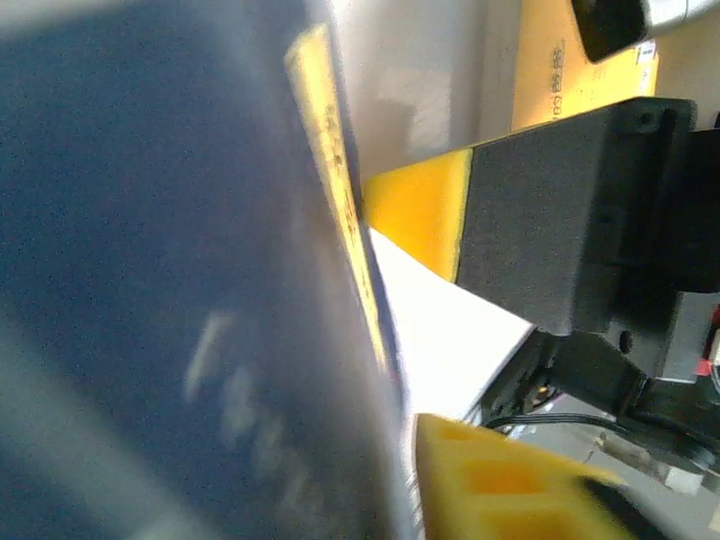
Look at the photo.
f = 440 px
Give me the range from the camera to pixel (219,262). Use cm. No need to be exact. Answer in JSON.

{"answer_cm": 12}

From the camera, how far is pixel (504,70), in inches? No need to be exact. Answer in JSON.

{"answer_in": 7}

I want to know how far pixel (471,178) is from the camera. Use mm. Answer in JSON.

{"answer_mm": 111}

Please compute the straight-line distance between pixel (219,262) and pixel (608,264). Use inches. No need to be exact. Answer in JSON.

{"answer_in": 4}

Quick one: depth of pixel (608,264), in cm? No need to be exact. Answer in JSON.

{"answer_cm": 11}

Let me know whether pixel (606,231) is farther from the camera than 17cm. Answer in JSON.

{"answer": false}

